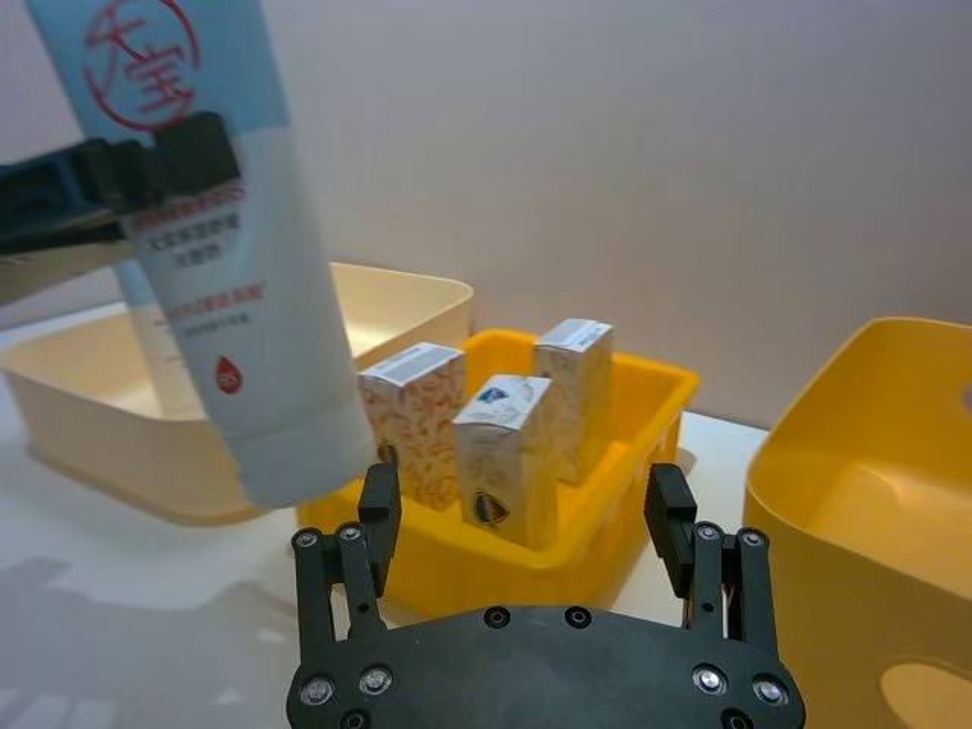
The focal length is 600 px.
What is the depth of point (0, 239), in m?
0.158
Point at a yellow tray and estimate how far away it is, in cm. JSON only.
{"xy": [450, 568], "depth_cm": 27.2}
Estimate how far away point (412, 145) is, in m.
0.589
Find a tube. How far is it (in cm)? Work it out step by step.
Position in the image: (234, 261)
Edge pixels: (141, 263), (305, 192)
Apparent span = sqrt((305 - 141)^2 + (263 - 192)^2) = 179 px
Real span: about 5.4 cm
Distance = focal length * real span / apparent span = 600 * 5.4 / 179 = 18.1 cm
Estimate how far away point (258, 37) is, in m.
0.169
